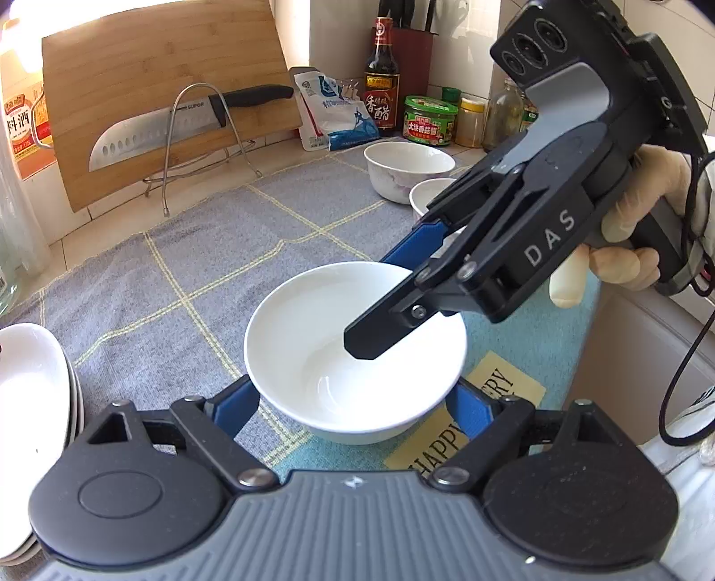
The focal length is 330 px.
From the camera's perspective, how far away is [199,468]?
0.190 feet

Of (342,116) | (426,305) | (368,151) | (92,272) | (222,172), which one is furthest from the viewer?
(342,116)

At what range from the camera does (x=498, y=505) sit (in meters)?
0.048

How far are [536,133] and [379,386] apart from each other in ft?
0.512

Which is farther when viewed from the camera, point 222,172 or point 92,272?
point 222,172

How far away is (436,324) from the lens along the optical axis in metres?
0.168

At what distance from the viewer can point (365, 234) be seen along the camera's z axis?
335 millimetres

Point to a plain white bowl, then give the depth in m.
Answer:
(321,357), 0.183 m

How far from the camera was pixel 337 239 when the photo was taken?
0.325 meters

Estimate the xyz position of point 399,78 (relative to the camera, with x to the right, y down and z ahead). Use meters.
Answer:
(0.088, -0.421, 0.530)

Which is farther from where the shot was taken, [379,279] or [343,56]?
[343,56]

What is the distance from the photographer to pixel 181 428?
0.259ft

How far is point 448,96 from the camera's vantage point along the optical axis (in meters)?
0.574

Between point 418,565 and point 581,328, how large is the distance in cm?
29.0

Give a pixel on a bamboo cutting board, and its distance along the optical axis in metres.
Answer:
[165, 84], 0.307 metres

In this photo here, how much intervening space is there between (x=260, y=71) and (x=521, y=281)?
1.598ft

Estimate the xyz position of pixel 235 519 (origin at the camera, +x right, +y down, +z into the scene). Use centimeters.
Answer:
(-2.0, 3.8, 4.5)

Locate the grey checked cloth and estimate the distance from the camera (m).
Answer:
(179,267), 0.285 m

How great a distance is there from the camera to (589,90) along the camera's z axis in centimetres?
9.1

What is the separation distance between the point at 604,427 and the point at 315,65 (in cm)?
67.2

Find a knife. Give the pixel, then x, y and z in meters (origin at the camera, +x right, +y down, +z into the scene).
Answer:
(179, 129), at (-0.217, -0.211, 0.335)
